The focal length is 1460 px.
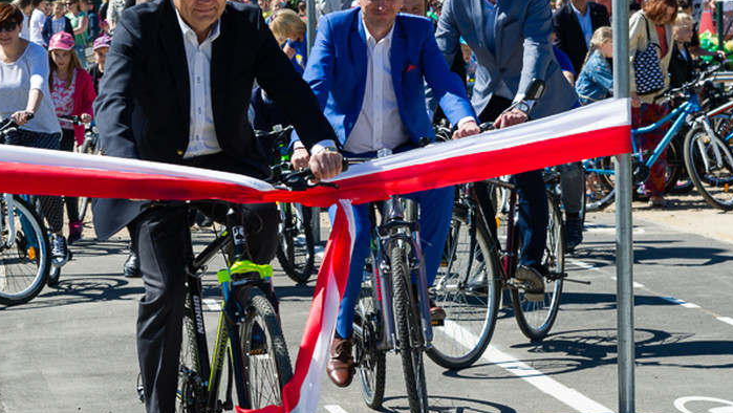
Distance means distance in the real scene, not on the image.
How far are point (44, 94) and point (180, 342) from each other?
614 centimetres

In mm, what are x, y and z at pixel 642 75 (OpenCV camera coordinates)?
(2556, -1211, 13589)

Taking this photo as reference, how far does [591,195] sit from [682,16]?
99.4 inches

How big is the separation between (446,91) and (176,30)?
6.23 feet

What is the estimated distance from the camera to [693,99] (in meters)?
13.7

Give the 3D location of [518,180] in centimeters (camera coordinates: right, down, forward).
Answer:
(84, -14, 807)

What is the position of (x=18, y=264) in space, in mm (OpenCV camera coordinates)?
(-2413, 404, 10109)

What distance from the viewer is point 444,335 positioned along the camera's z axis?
7497 millimetres

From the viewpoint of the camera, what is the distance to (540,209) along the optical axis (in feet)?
26.4

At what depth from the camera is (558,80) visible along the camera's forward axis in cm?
882

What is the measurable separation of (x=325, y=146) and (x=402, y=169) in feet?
1.47

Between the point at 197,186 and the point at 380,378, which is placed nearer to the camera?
the point at 197,186

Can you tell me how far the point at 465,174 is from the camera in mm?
5661

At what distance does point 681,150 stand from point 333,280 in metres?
9.70

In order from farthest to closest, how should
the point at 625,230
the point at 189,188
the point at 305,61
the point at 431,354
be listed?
1. the point at 305,61
2. the point at 431,354
3. the point at 625,230
4. the point at 189,188

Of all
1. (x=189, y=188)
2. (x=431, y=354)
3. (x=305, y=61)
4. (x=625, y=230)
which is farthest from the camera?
(x=305, y=61)

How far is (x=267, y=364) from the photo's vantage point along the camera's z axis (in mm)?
4869

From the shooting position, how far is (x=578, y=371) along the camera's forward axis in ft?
24.5

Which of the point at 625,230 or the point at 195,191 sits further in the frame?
the point at 625,230

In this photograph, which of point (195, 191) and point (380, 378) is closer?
point (195, 191)

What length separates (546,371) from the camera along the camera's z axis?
24.5 feet

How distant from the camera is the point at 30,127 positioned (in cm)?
1101

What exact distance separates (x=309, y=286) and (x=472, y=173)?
4.84m
